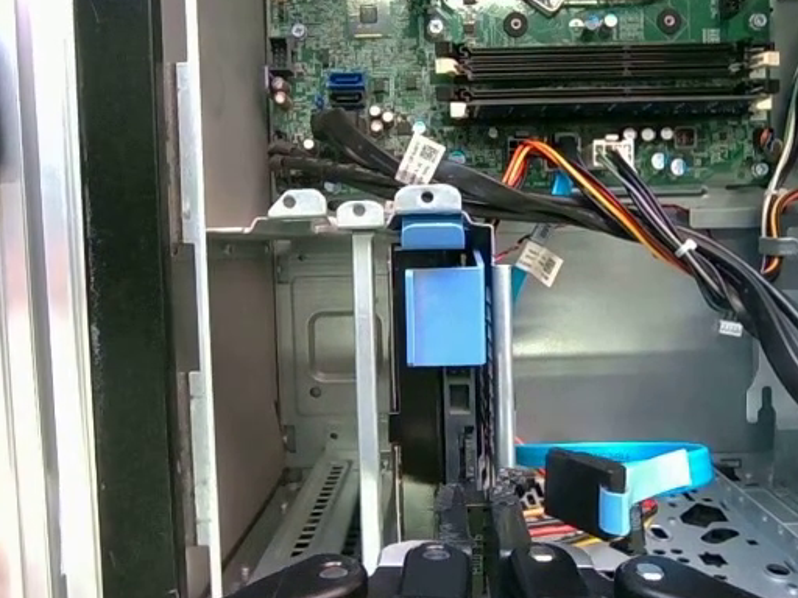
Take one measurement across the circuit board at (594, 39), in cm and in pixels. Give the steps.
Real size: about 23.7 cm
Edges: (281, 39), (767, 39)
Size in pixels = 767 - 281 = 486 px
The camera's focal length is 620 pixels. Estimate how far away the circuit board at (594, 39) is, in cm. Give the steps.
Distance = focal length * real size / size in pixels = 620 * 23.7 / 486 = 30.2 cm
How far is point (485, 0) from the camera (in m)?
0.30
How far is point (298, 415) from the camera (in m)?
0.32
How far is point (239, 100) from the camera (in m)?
0.26
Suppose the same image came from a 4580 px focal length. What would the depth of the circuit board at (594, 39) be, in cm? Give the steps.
Distance = focal length * real size / size in pixels = 4580 * 23.7 / 486 = 223.3 cm
